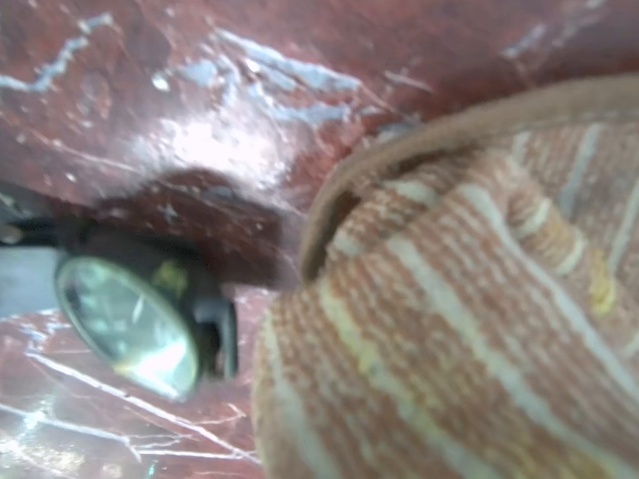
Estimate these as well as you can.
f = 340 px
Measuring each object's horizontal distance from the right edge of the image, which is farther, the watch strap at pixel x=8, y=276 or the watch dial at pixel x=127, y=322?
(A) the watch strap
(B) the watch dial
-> (A)
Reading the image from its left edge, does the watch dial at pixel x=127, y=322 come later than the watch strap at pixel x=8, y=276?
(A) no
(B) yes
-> (B)
